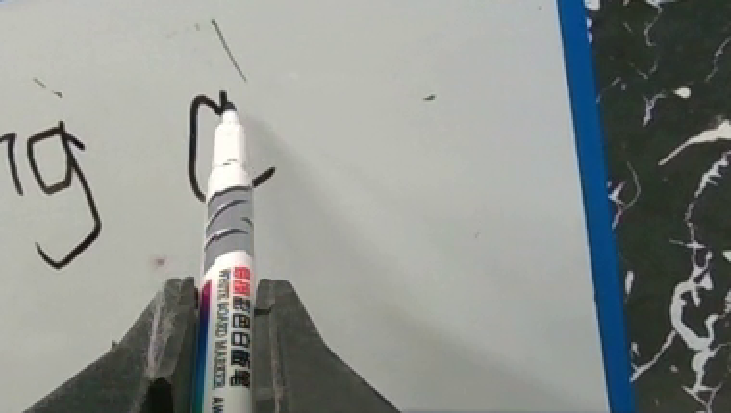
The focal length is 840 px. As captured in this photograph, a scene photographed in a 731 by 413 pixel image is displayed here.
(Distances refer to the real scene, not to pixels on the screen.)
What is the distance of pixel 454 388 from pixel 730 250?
154 mm

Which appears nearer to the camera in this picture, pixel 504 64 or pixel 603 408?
pixel 504 64

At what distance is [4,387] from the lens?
27.2 cm

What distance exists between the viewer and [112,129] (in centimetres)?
22.8

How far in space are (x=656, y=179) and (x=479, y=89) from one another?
0.181 meters

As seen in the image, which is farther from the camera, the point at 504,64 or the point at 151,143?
the point at 151,143

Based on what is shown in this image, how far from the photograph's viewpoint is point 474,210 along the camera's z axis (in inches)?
8.37

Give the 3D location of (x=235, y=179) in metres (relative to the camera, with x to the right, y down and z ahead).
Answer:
(-0.028, -0.006, 0.176)

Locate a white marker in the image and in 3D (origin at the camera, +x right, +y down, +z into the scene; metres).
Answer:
[224,250], at (-0.027, 0.008, 0.155)

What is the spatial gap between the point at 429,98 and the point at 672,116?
20.2 centimetres

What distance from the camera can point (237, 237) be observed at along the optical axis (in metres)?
0.158

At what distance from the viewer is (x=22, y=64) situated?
227 millimetres

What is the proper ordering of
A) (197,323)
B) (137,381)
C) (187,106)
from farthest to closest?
(187,106)
(197,323)
(137,381)

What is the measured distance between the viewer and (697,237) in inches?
13.34

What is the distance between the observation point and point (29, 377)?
26.8cm

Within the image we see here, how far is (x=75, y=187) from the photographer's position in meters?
0.238

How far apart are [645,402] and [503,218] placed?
13.6cm

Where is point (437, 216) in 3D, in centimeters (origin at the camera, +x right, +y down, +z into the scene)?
(1.8, 0.2, 21.6)
